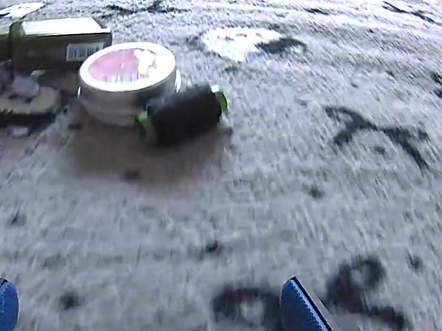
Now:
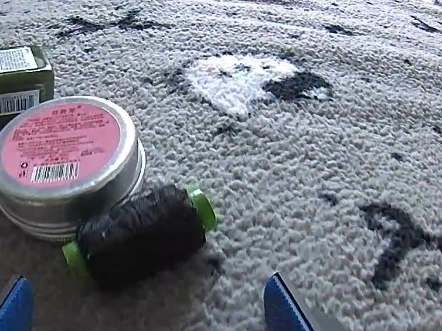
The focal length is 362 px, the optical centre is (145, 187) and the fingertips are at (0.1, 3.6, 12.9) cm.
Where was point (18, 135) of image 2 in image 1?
[97, 62]
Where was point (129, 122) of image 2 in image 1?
[169, 55]
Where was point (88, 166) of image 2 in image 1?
[147, 75]
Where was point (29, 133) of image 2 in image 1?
[105, 61]
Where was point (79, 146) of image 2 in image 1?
[139, 66]
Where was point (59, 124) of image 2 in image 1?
[124, 56]
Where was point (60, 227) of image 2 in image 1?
[130, 110]
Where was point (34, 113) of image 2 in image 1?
[106, 51]
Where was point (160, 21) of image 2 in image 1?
[179, 7]
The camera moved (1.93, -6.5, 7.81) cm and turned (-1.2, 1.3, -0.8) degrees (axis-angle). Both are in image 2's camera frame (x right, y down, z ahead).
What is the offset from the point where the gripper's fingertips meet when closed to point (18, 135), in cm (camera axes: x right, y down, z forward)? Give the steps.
In image 1: (97, 62)
Lens distortion: small
Without the rotation = (97, 62) rotated by (1.2, -1.3, 0.8) degrees = (90, 52)
Parallax in y = 52 - 135 = -83 px
Pixels from centre = 52 - 187 = -135 px
Depth = (focal length * move down - pixels from centre * move ahead) / parallax = (362 * (-6.5) - (-135) * 7.81) / (-83) = (-2353 - (-1054.35)) / (-83) = -1298.65 / (-83) = 15.6 cm
Right of the camera: about -5.8 cm
Down from the camera: about -2.4 cm
From the fingertips = (right, down, depth) - fingertips = (-5.8, -2.4, 15.6) - (0.1, 3.6, 12.9) = (-5.9, -6.0, 2.7) cm
Between the fingers? no
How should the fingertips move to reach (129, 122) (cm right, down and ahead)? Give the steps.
In image 1: (169, 55)
Lens distortion: too large to triangulate
Estimated depth: about 15.0 cm
Right of the camera = (x - centre x) * depth / focal length = (129 - 145) * 15.0 / 362 = -0.7 cm
Down from the camera = (y - centre y) * depth / focal length = (122 - 187) * 15.0 / 362 = -2.7 cm
From the fingertips = (right, down, depth) - fingertips = (-0.7, -2.7, 15.0) - (0.1, 3.6, 12.9) = (-0.8, -6.3, 2.1) cm
Between the fingers? no
